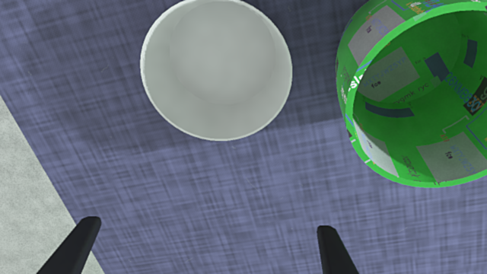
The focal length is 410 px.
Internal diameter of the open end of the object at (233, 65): 7 cm
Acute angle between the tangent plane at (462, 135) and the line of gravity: 2°
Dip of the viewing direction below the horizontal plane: 60°
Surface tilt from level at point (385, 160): 90°
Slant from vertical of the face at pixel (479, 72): 8°
